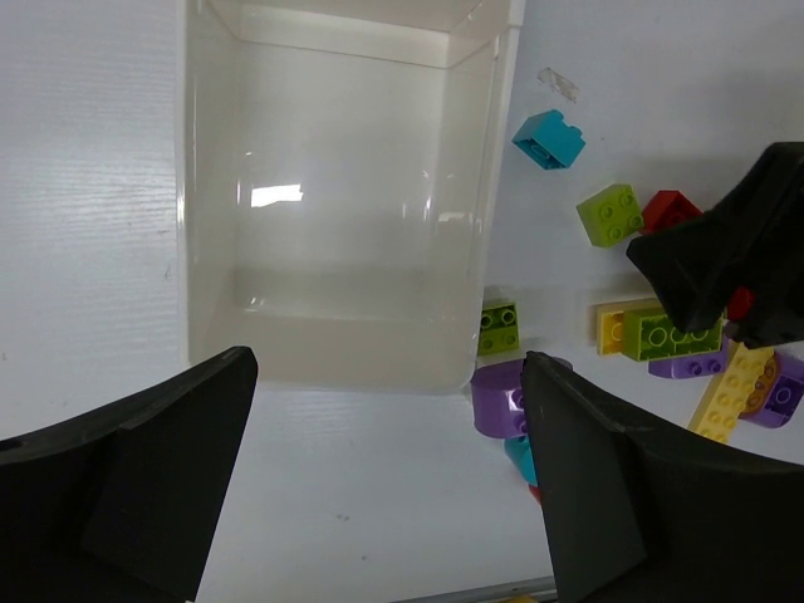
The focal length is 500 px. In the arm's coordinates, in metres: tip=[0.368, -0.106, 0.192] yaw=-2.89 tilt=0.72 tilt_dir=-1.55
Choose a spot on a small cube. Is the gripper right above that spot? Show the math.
Small cube: pixel (545, 138)
Going straight down, the gripper lands at: (341, 280)
Offset right in the picture ≈ 0.121 m
Offset up in the picture ≈ 0.090 m
Picture right, in the arm's axes = (cos(yaw), sin(yaw)) = (cos(-2.89), sin(-2.89)) = (-0.969, -0.249)
Picture up, in the arm's axes = (-sin(yaw), cos(yaw)) = (0.249, -0.969)
Move = offset right * picture right + offset up * picture up = 0.121 * (-0.969, -0.249) + 0.090 * (0.249, -0.969) = (-0.095, -0.117) m
Goal = tip + move = (0.368, -0.106) + (-0.095, -0.117) = (0.273, -0.223) m
Distance to move = sqrt((-0.095)^2 + (-0.117)^2) = 0.151 m
Lined up (within 0.02 m)? 0.151 >= 0.02, so no
